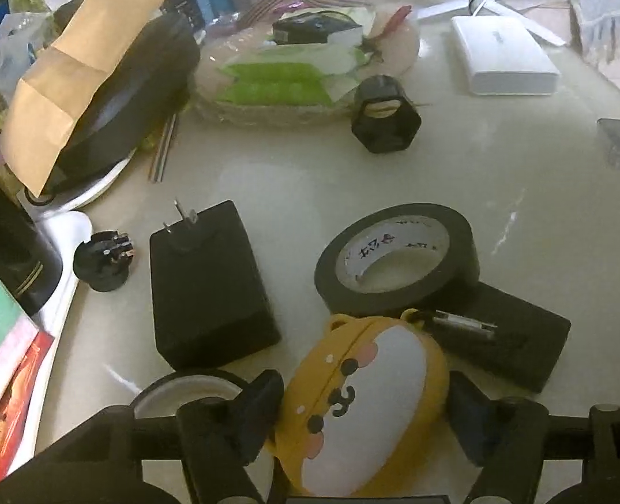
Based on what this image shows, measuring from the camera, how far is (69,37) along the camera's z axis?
11.81 inches

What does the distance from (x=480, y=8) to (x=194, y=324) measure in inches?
18.50

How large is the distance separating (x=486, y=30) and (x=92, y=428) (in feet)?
1.444

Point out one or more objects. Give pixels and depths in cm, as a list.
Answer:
- yellow bear-faced case (367, 404): 11.6 cm
- white power bank (506, 56): 31.4 cm
- black tape roll (396, 257): 21.1 cm
- black charger block (208, 284): 19.9 cm
- small black round adapter (104, 260): 24.4 cm

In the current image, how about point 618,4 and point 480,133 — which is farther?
point 618,4

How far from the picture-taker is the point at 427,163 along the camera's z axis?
267mm

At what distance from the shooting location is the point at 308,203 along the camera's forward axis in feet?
0.871

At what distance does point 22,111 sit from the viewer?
271mm

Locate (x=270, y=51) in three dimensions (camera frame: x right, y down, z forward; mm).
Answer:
(-36, -164, 324)

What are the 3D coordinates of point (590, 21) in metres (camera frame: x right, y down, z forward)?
(0.808, -0.722, 0.948)

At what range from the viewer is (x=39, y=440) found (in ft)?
0.622

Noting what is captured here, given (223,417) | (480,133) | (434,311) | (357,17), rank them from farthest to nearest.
(357,17) > (480,133) > (434,311) > (223,417)

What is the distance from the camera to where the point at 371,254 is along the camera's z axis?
0.208m

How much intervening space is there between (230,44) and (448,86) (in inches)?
9.72

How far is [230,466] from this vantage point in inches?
2.89

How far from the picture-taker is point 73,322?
24.3 cm

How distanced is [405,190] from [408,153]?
3.9 centimetres

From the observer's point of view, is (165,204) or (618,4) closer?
(165,204)
